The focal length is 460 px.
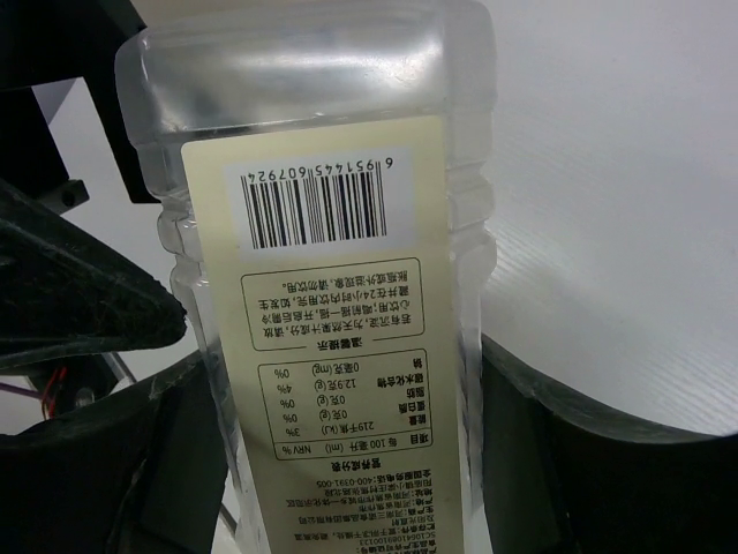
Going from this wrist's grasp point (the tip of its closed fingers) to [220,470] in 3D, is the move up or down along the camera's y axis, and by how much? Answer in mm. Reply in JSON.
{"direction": "down", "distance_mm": 32}

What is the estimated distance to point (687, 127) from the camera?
0.855ft

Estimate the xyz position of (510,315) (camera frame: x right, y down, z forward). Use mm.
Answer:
(87, 22, 285)

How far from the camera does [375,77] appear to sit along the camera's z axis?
89 mm

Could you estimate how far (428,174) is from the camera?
0.09 metres

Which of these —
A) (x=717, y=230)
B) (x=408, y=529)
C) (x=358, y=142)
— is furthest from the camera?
(x=717, y=230)

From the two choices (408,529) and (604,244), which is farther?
(604,244)

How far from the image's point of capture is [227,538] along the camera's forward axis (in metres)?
0.34

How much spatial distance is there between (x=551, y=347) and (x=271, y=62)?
23.7 cm

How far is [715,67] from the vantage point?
261 mm

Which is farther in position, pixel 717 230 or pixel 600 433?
pixel 717 230

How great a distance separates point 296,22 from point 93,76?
0.379ft

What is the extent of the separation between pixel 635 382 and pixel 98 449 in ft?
0.86

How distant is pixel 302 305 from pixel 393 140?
0.123ft

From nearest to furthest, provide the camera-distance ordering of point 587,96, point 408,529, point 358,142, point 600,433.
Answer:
1. point 600,433
2. point 358,142
3. point 408,529
4. point 587,96

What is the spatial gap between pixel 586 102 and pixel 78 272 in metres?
0.30

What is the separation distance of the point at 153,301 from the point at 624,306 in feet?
0.82

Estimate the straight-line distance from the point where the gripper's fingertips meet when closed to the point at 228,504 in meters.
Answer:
0.27

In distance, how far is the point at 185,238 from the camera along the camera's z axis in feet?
0.33

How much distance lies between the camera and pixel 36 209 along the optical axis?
3.67 inches

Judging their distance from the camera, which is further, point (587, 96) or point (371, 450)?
point (587, 96)

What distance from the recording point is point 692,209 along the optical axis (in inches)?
9.93

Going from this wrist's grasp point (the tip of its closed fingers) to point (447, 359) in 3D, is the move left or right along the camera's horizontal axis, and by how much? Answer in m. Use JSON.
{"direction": "right", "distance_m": 0.022}

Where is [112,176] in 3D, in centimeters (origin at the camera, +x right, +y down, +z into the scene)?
(-28.2, -11.4, 49.2)

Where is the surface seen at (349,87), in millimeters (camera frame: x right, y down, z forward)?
(-4, -38, 90)

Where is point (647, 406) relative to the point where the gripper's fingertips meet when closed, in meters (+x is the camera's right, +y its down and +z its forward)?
(0.155, 0.049, 0.095)

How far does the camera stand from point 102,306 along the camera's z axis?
0.313 feet
